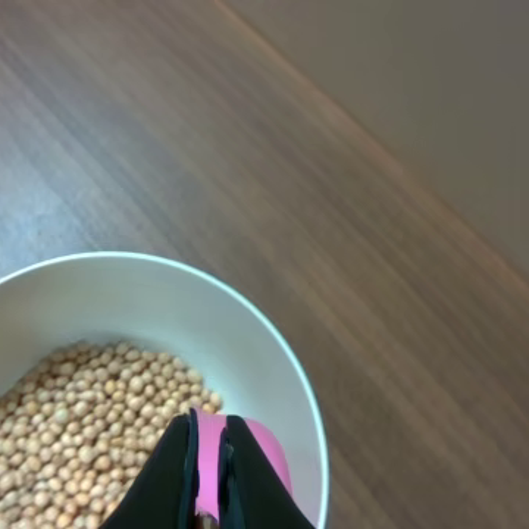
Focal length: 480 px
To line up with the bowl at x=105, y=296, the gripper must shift left.
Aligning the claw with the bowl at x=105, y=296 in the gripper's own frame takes 0.052 m to the left and 0.040 m down.
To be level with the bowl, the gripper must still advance 0.133 m.
